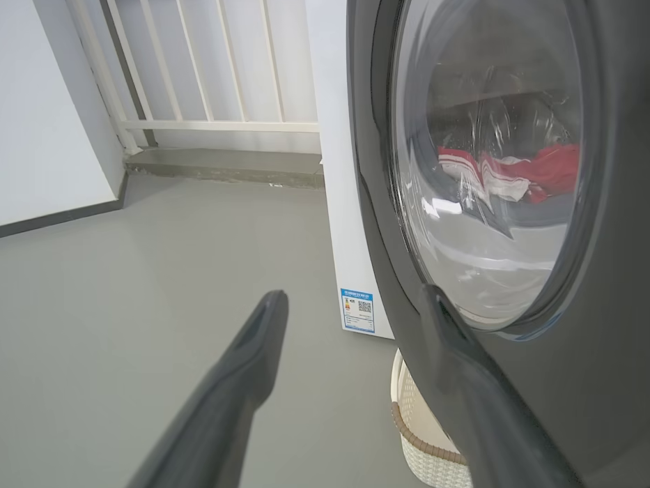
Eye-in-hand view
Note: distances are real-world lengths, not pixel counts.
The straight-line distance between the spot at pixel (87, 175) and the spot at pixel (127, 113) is 13 inches.
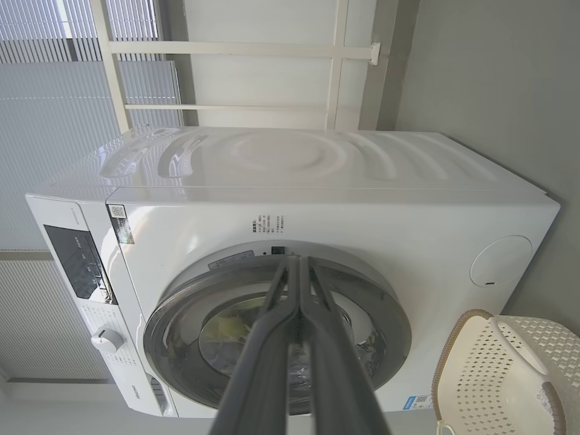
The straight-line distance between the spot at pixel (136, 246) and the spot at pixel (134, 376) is 14 inches.
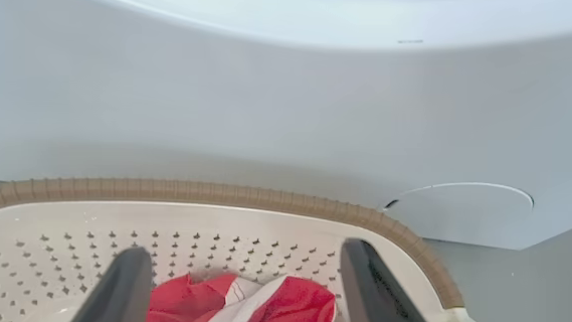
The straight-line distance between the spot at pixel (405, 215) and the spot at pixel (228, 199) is 6 inches.
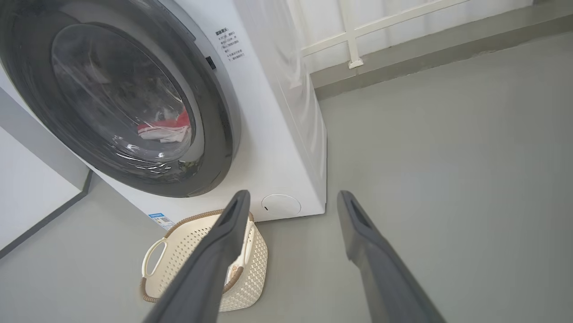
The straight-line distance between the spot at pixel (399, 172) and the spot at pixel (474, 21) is 37 inches.
